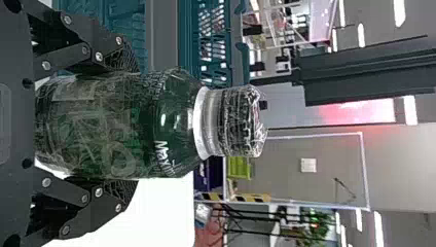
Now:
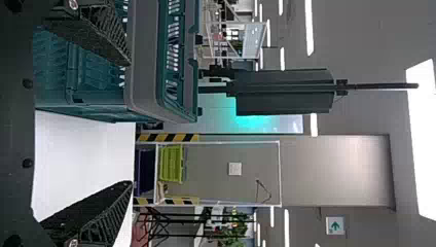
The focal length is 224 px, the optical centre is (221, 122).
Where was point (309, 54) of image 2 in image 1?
[398, 24]
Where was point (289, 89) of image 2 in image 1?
[372, 68]
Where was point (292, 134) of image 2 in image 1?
[381, 123]
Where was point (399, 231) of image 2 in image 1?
out of view
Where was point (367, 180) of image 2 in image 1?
out of view
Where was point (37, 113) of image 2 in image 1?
hidden
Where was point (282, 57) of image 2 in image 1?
[360, 35]
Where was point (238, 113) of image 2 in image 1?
[307, 103]
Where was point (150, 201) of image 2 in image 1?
[220, 196]
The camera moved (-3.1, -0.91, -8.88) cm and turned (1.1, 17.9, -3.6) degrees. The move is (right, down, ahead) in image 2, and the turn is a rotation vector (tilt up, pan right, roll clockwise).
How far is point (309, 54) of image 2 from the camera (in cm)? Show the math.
Match in image 1: (398, 24)
Lens distortion: small
With the camera's turn undone = (398, 24) rotated by (-1.1, -17.9, 3.6) degrees = (308, 52)
Shift in y = 52 - 54 = -2 px, too small to triangulate
Estimated depth ≈ 441.3 cm
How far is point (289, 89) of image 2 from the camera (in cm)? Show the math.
Match in image 1: (372, 68)
Lens distortion: small
With the camera's turn undone = (372, 68) rotated by (-1.1, -17.9, 3.6) degrees = (288, 86)
Shift in y = 86 - 89 = -3 px, too small to triangulate
Estimated depth ≈ 157.1 cm
